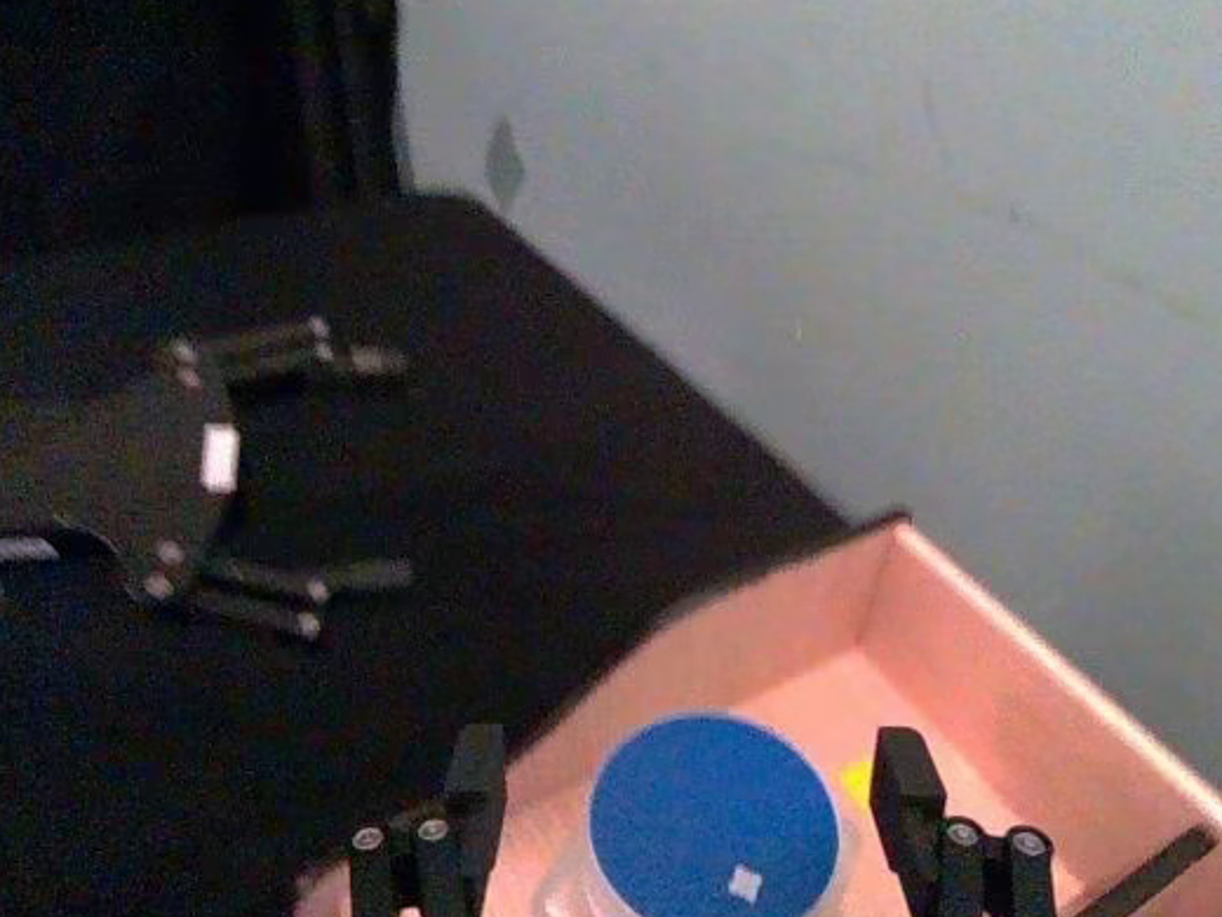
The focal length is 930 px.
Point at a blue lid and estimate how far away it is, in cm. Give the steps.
Location: (713, 819)
Edge pixels: (591, 827), (837, 827)
Size in pixels = 837 - 591 = 246 px
Real size: about 5.1 cm
Depth = focal length * real size / size in pixels = 930 * 5.1 / 246 = 19.3 cm
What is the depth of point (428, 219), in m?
0.720
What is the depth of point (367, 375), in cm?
30.6
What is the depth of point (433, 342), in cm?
58.6
